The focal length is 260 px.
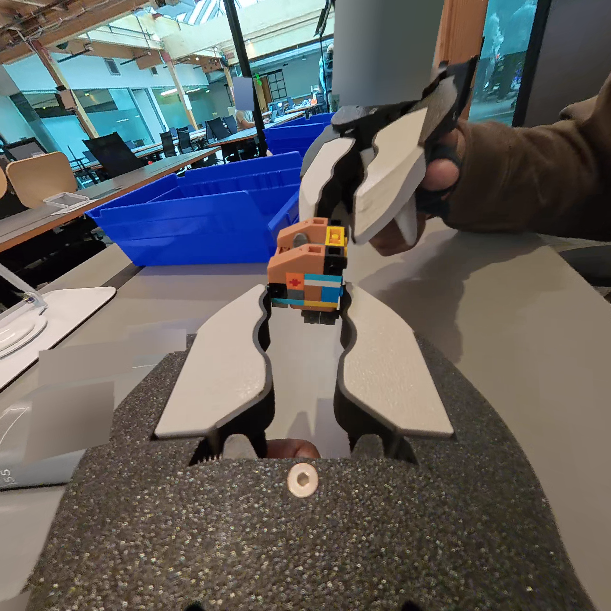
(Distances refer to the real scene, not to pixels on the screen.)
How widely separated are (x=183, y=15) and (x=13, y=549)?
25.529 feet

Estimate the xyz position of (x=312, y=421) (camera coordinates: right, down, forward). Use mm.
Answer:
(5, 81, 179)

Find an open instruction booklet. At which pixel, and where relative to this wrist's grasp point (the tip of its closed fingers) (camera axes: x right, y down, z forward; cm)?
(32, 475), offset (-17.4, 11.8, 2.0)

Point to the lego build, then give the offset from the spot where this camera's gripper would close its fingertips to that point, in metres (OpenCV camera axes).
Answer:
(307, 268), offset (0.001, -0.006, -0.036)

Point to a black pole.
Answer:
(244,72)

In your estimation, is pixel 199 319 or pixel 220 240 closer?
pixel 199 319

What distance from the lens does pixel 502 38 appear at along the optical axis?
346.3cm

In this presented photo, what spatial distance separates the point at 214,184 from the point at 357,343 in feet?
1.756

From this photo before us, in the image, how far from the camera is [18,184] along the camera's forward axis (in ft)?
4.430

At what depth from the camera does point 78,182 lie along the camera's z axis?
175.52 inches

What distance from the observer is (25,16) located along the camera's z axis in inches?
176.85

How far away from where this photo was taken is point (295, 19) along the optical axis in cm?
498.0

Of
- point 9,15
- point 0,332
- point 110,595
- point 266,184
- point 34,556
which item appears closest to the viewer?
point 110,595

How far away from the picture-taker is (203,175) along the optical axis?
510 mm

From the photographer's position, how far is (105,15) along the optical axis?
4.489m

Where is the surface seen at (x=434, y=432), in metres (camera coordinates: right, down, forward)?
(0.031, 0.031, 0.062)

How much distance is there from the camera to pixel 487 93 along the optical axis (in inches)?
149.32

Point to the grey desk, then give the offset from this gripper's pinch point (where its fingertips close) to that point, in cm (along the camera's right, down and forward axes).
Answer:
(479, 317), offset (15.2, 2.0, 7.8)

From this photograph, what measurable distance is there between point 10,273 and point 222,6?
7341 mm

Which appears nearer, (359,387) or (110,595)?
(110,595)

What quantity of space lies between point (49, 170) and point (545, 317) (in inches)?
87.64
